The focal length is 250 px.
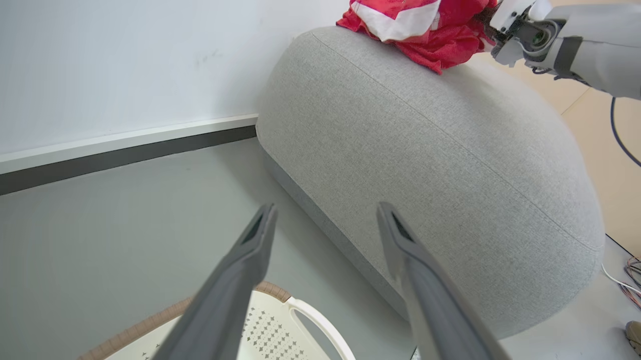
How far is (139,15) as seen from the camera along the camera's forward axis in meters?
0.330

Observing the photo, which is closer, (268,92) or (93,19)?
(93,19)

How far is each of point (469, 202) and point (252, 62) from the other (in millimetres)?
483

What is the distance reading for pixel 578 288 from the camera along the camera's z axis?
263mm

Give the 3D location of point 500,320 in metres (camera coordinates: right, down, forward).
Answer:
(0.226, 0.164, 0.299)

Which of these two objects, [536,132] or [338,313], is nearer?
[536,132]

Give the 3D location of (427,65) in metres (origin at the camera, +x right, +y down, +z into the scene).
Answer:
(0.158, -0.187, 0.359)

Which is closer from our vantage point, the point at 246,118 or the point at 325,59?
the point at 325,59

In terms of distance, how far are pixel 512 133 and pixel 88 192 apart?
66.3cm

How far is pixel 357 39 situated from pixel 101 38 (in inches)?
14.30

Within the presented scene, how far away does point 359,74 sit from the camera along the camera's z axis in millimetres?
341

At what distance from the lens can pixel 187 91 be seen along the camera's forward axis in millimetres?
457

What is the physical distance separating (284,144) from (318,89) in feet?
0.383

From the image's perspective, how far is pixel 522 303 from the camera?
0.916ft

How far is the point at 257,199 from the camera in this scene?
1.757ft

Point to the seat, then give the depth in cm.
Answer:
[425,165], 30.1 cm

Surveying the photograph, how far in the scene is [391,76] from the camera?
33.6 cm

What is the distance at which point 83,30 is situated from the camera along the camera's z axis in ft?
0.977

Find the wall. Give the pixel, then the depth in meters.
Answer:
(125, 64), 0.359 meters
